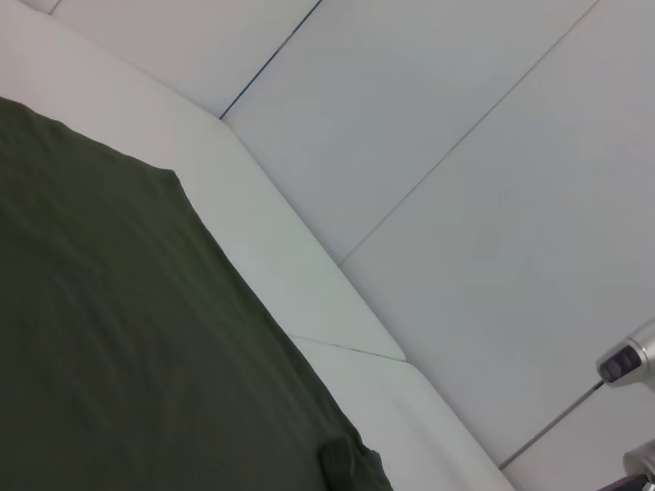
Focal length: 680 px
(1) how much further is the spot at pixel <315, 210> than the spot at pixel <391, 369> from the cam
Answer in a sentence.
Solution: The front-to-back separation from the spot at pixel <391, 369> back to the spot at pixel <315, 210> is 25.6 centimeters.
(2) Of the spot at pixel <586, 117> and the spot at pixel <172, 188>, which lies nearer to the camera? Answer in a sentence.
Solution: Between the spot at pixel <586, 117> and the spot at pixel <172, 188>, the one more in the foreground is the spot at pixel <172, 188>.
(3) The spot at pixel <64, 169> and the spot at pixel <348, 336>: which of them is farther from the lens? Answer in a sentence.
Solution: Given the spot at pixel <64, 169> and the spot at pixel <348, 336>, the farther one from the lens is the spot at pixel <348, 336>.
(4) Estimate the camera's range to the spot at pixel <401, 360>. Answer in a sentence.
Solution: In camera coordinates, the spot at pixel <401, 360> has a depth of 94.4 centimeters.
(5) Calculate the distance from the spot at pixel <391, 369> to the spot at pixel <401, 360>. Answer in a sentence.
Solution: Measured point to point, the spot at pixel <391, 369> and the spot at pixel <401, 360> are 7.1 centimeters apart.
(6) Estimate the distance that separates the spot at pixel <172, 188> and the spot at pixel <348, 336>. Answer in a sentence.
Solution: Measured point to point, the spot at pixel <172, 188> and the spot at pixel <348, 336> are 28.2 centimeters apart.
